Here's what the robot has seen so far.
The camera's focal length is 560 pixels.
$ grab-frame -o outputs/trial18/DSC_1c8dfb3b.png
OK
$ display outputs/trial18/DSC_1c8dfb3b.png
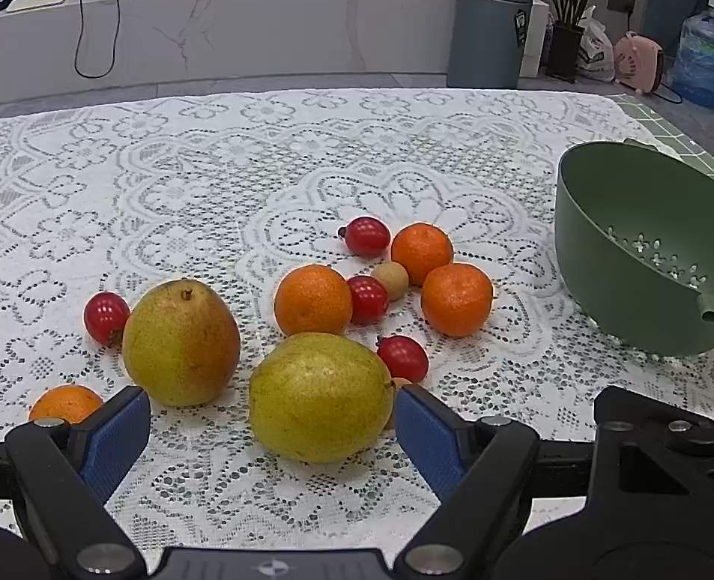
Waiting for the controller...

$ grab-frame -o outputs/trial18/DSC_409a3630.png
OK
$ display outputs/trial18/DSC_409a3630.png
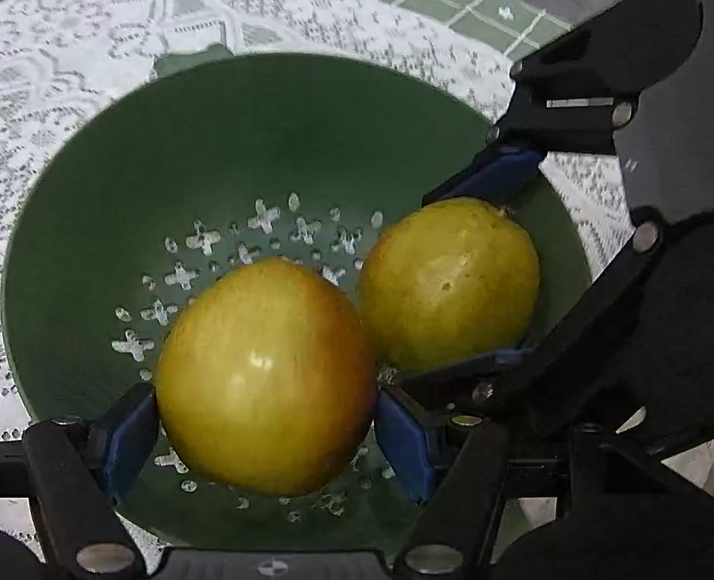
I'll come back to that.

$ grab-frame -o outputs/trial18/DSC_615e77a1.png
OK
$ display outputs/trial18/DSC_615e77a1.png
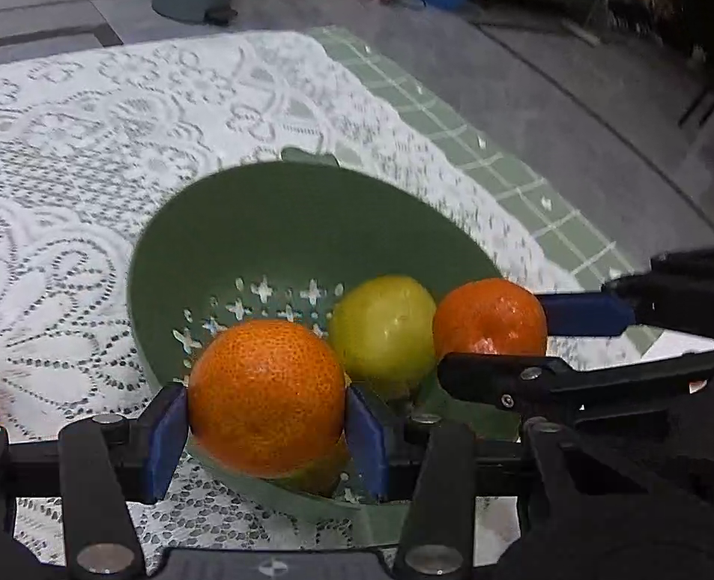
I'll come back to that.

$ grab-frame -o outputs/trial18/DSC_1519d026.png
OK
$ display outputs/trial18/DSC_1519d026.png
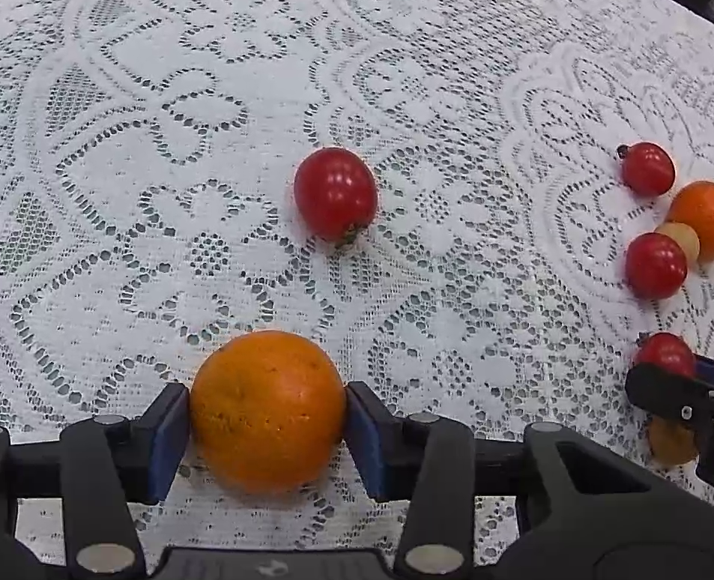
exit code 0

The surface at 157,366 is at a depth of 6.8 inches.
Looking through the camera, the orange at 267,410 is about 5.2 inches away.
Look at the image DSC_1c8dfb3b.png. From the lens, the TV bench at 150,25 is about 59.9 inches away.
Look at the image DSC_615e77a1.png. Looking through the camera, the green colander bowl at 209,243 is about 11.7 inches away.
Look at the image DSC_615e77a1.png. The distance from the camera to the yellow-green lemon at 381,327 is 11.2 inches.
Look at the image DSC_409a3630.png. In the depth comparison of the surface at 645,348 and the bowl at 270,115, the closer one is the surface at 645,348.
